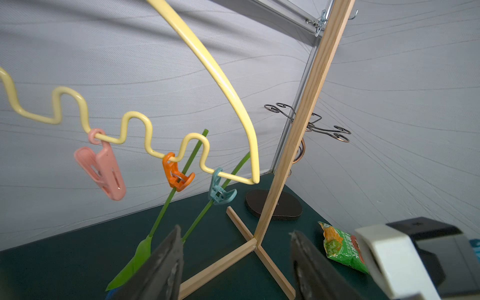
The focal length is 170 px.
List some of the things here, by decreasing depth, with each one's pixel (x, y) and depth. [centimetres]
green snack bag: [341, 247]; 48.5 cm
wooden stand: [341, 9]; 23.5 cm

